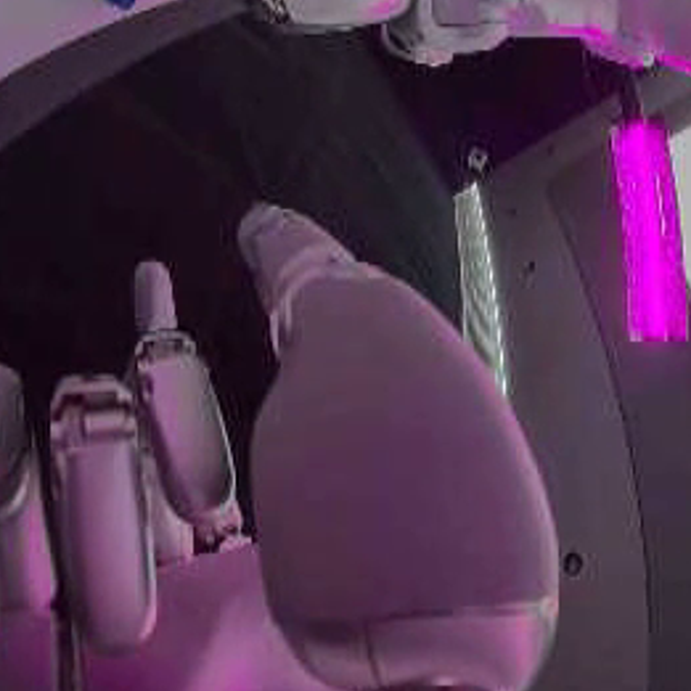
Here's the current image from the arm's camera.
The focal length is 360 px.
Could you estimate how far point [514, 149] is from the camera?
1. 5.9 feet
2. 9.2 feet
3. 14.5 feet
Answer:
2
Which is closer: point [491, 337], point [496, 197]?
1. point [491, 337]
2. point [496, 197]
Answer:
1
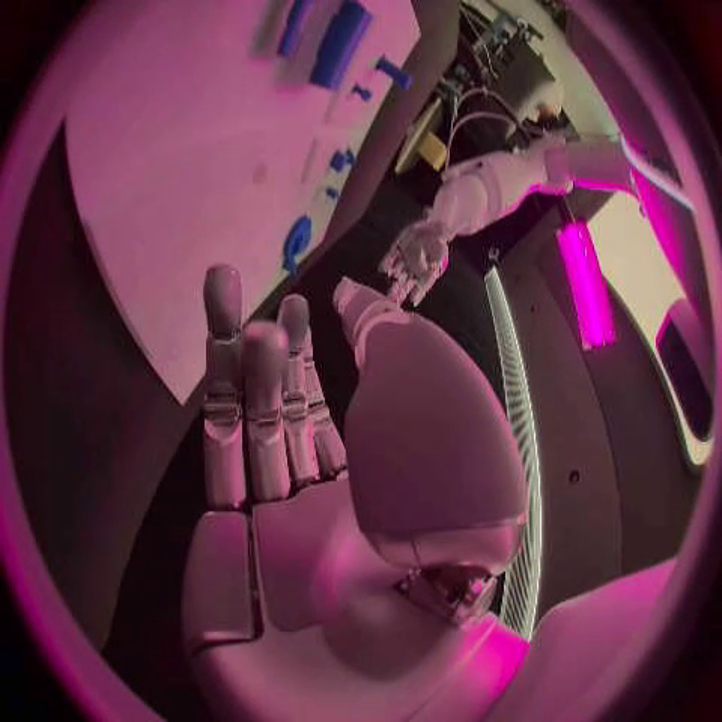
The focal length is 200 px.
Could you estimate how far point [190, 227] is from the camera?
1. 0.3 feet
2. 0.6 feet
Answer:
1
